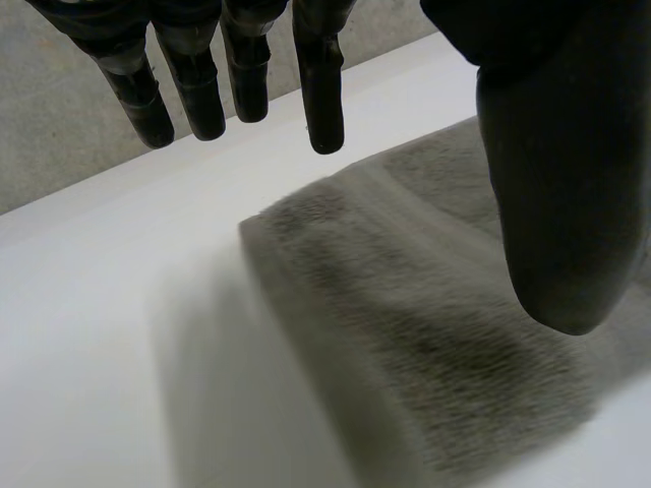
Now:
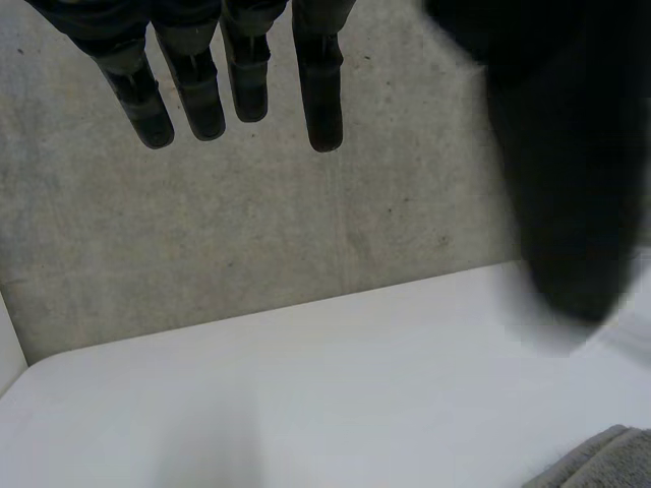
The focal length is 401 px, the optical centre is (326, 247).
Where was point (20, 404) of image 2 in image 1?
out of view
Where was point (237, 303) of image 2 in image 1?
[177, 121]
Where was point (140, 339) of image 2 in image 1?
[70, 188]
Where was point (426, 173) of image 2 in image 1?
out of view
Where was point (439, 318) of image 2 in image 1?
[420, 69]
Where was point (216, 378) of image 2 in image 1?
[181, 184]
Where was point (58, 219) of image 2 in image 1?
out of view
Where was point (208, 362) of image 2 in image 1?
[164, 177]
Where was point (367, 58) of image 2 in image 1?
out of view
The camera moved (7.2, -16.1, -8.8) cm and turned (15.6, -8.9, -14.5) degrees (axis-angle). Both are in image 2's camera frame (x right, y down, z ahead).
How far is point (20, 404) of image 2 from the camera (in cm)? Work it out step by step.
In image 1: out of view, so can't triangulate
Estimated depth ≈ 55.6 cm
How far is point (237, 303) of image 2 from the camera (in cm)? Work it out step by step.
In image 1: (177, 121)
Lens distortion: small
With the camera's turn undone = (177, 121) rotated by (-15.6, 8.9, 14.5) degrees = (270, 213)
Shift in y = 213 - 303 = -90 px
Pixels from centre = 213 - 247 = -34 px
Depth = (focal length × move down - pixels from centre × move ahead) / shift = (401 × (-16.1) - (-34) × (-8.8)) / (-90) = (-6456.1 - 299.2) / (-90) = -6755.3 / (-90) = 75.1 cm
